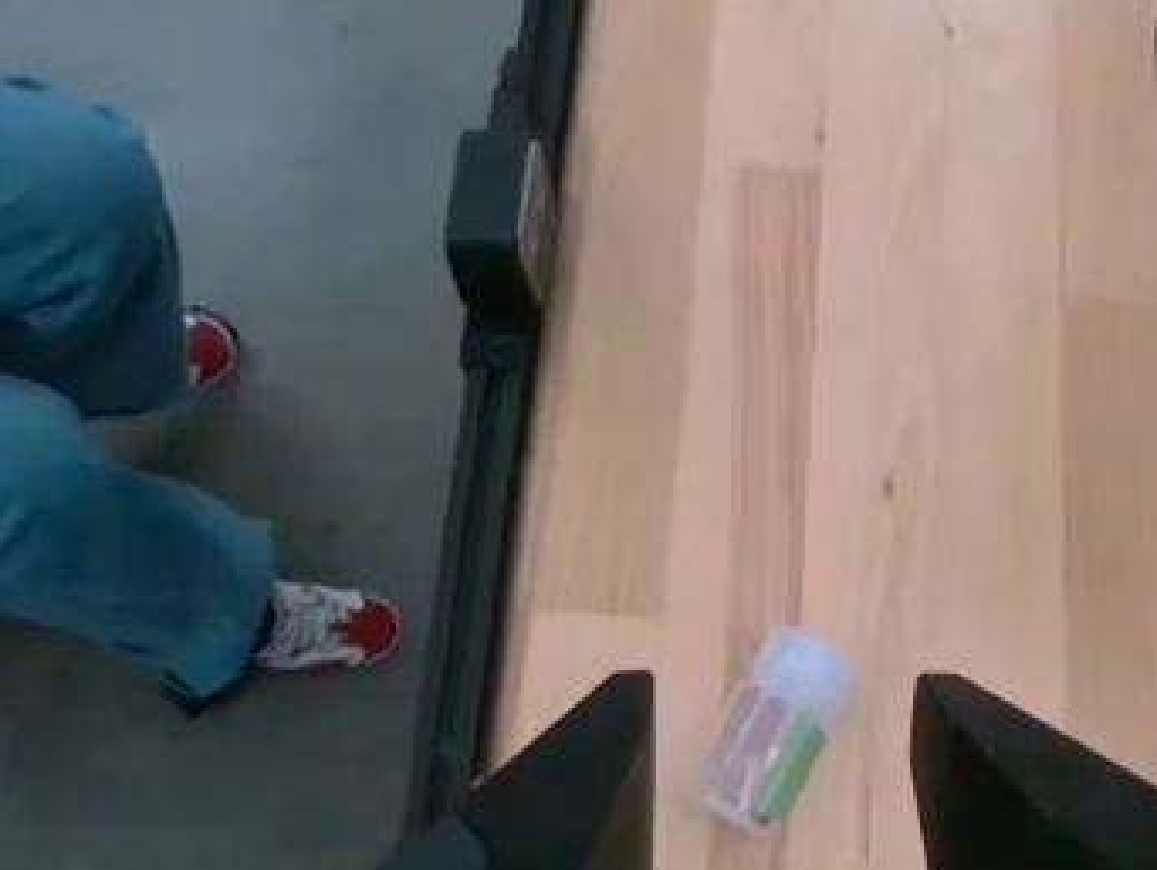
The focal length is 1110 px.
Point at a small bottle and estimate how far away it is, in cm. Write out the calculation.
Pixel: (786, 709)
Edges: (724, 821), (823, 639)
Size in the image = sqrt((823 - 724)^2 + (821 - 639)^2) = 207 px
Actual size: about 6.4 cm
Distance = focal length * actual size / size in the image = 1110 * 6.4 / 207 = 34.3 cm
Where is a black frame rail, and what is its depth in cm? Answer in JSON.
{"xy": [502, 218], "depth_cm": 35.3}
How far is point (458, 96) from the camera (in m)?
1.361
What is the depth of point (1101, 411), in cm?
40.7
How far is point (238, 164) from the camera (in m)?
1.324
